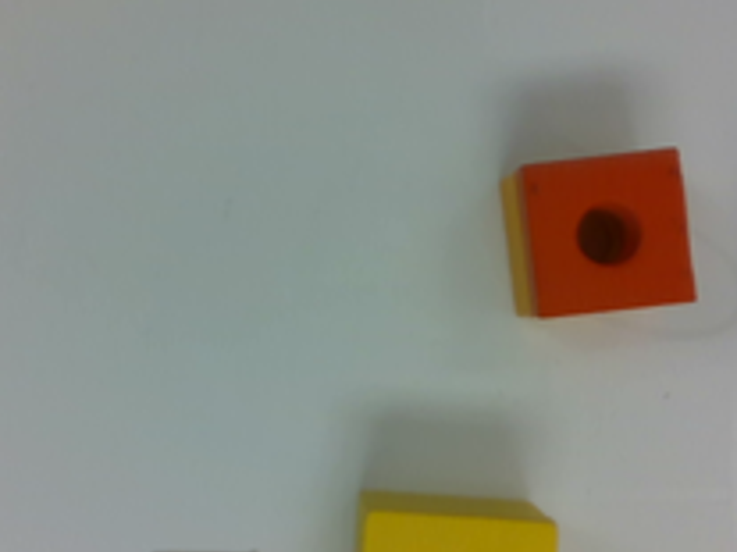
Q1. Would you say the point at [521, 158] sits under 80 cm away from the camera?
A1. yes

Q2. Please verify whether the lens is less than 40 cm from the point at [703, 183].
A2. yes

Q3. Please tell me the depth of the point at [724, 397] as seen from the camera. Give it in cm. Answer in a sentence.
A3. The point at [724, 397] sits about 31 cm away.

Q4. So how far away from us is the point at [578, 389] in this picture, in cm? Tell me briefly.
A4. About 31 cm from the camera.

Q5. Tell me the distance from the camera to the point at [119, 222]. Give it in cm. Answer in a sentence.
A5. It's roughly 30 cm from the lens.

